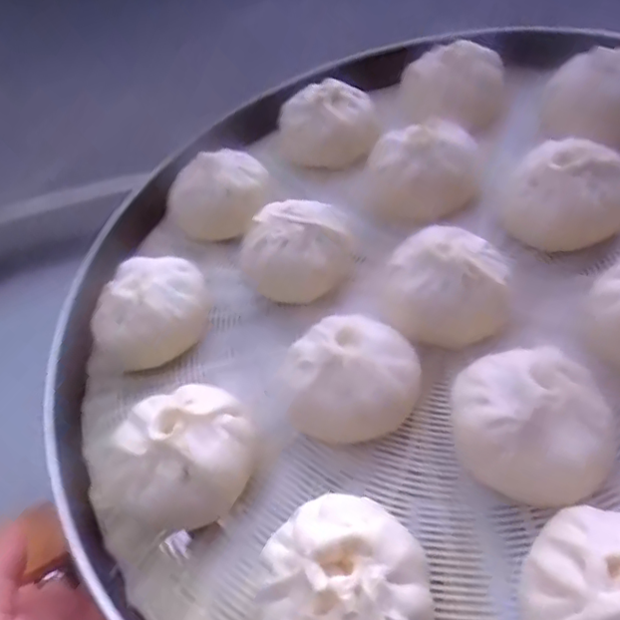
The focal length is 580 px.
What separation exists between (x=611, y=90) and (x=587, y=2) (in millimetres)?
64

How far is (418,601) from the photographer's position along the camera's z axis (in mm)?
239

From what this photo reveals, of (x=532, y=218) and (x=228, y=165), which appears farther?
(x=228, y=165)

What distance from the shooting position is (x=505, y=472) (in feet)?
0.867

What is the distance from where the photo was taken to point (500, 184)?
366 millimetres

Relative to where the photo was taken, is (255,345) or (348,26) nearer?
(255,345)

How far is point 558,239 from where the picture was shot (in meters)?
0.351

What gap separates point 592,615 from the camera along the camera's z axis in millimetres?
210

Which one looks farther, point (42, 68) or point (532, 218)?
point (42, 68)

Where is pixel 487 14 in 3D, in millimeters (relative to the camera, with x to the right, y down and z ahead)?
(155, -258, 508)

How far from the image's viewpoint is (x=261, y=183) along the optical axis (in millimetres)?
419

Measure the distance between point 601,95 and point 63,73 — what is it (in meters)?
1.607

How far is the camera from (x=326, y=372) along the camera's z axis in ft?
0.968

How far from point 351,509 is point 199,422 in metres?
0.088

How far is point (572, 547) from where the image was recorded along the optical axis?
22.9 centimetres

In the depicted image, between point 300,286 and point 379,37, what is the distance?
0.477 meters

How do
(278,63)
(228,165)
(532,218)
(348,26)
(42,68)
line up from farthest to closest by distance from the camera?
1. (42,68)
2. (278,63)
3. (348,26)
4. (228,165)
5. (532,218)

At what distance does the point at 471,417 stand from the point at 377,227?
0.175 m

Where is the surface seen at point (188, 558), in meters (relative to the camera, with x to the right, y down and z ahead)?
(-0.061, 0.126, 0.294)

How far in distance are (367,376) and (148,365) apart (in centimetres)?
14.8

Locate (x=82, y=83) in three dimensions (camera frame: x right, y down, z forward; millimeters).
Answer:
(-634, -631, 1619)

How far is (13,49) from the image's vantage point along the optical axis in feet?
5.335

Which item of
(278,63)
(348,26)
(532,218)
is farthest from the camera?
(278,63)
